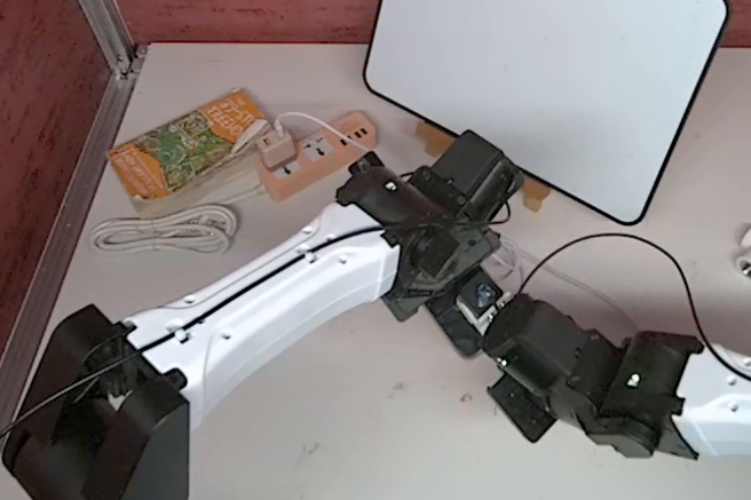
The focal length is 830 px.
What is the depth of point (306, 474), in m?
0.86
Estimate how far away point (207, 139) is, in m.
1.09
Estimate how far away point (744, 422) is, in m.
0.53
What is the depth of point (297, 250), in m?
0.54
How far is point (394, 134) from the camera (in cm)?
111.3
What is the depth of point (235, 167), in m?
1.05
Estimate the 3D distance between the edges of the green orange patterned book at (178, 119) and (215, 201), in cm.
13.4
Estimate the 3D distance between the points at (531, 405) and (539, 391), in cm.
10.3
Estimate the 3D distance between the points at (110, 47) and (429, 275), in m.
0.83
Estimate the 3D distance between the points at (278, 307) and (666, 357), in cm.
27.9
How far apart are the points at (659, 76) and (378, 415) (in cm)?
47.5
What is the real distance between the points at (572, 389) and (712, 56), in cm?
41.9
